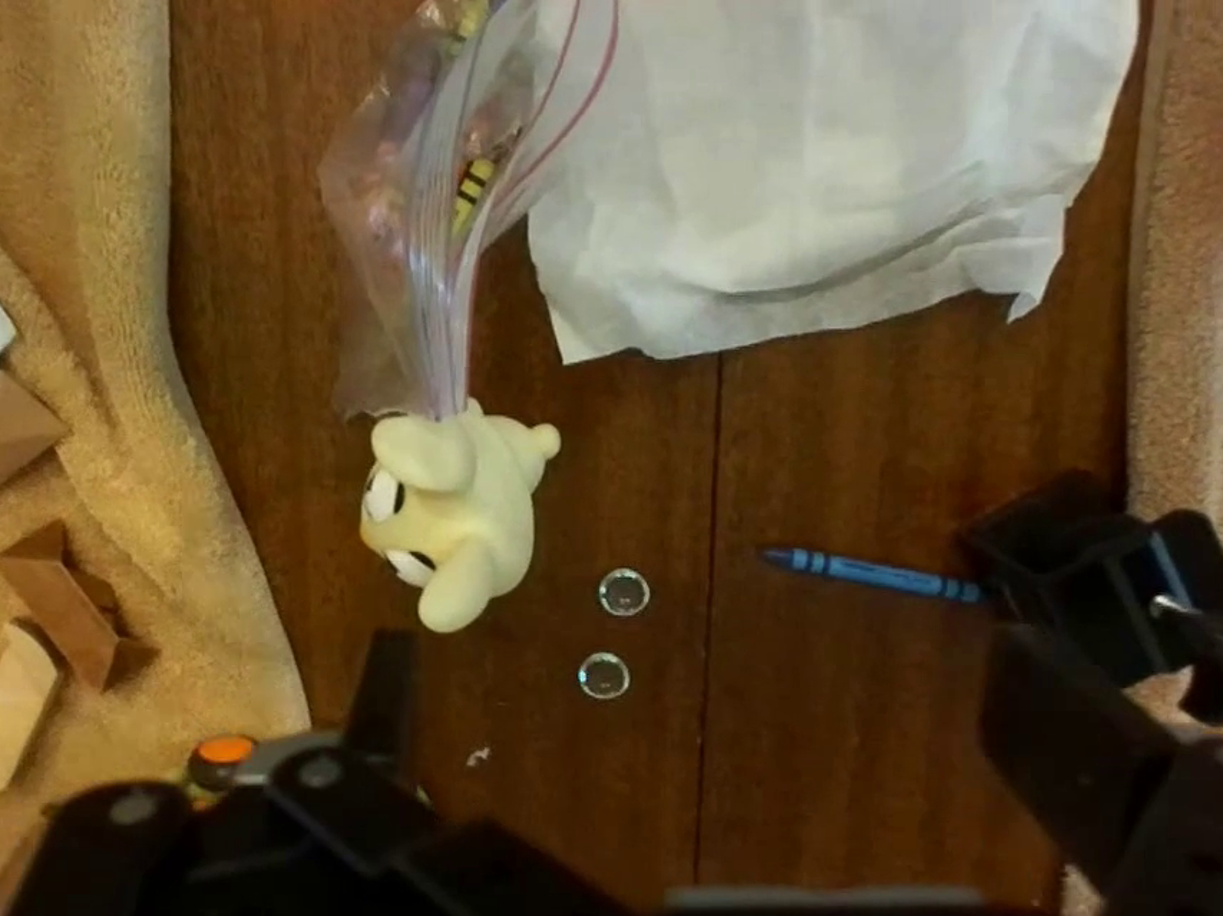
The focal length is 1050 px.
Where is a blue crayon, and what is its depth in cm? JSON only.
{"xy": [868, 574], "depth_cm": 39.2}
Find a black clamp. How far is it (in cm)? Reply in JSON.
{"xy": [1121, 588], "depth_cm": 32.5}
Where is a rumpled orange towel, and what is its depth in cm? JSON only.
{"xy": [86, 172], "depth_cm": 34.5}
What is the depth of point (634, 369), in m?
0.378
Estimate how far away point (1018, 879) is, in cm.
42.5
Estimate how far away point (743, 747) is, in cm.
41.5
